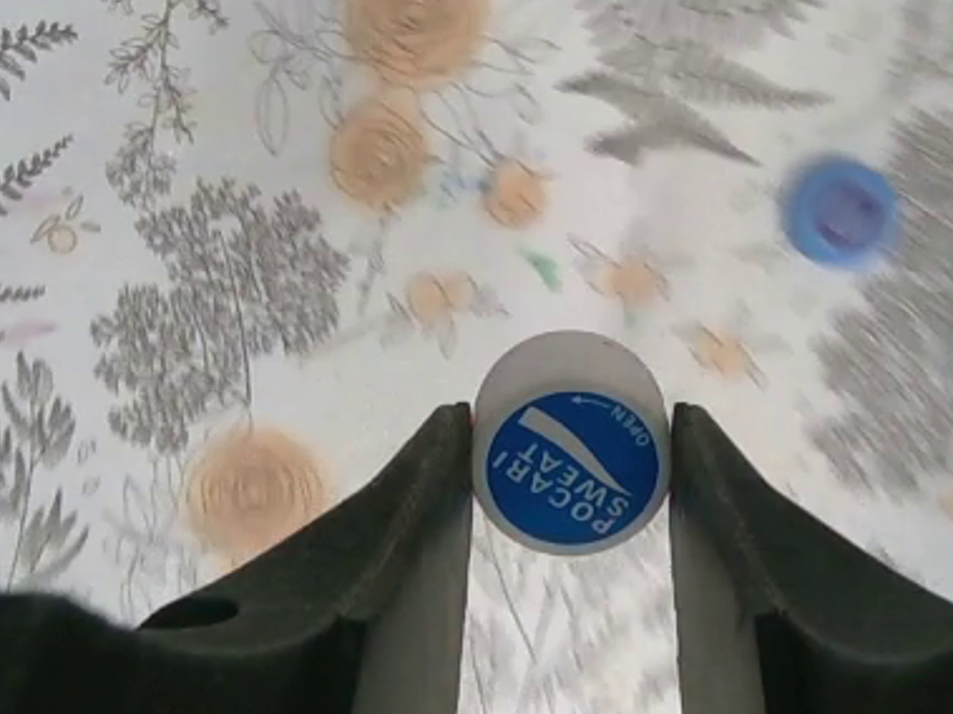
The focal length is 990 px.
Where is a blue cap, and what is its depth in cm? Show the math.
Position in the image: (843, 202)
Endpoints: (788, 213), (896, 213)
Size in pixels = 896 - 788 = 108 px
Physical size: about 3.1 cm
Distance = focal length * physical size / size in pixels = 990 * 3.1 / 108 = 28.4 cm
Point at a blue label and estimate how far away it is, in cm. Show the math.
Position in the image: (574, 466)
Endpoints: (514, 527), (630, 411)
Size in pixels = sqrt((630 - 514)^2 + (527 - 411)^2) = 164 px
Physical size: about 2.4 cm
Distance = focal length * physical size / size in pixels = 990 * 2.4 / 164 = 14.5 cm
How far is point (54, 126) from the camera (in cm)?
26.8
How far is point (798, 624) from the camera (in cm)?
7.0
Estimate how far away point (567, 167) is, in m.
0.284
